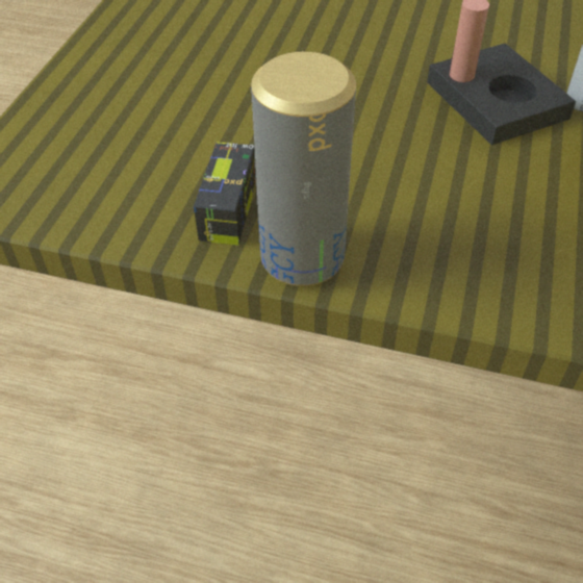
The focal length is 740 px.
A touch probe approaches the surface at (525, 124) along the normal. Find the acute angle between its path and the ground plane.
Around 0 degrees.
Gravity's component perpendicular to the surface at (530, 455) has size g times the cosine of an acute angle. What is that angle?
Around 0 degrees.
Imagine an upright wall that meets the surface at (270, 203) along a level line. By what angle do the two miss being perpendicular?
Around 90 degrees.
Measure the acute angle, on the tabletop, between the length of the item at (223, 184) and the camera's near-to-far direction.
Around 9 degrees.
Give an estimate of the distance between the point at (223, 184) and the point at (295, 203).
Around 9 cm.
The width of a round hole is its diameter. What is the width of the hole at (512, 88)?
Around 4 cm.
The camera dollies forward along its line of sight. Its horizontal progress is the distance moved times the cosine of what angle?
Around 49 degrees.
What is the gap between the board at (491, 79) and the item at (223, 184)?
Around 17 cm.
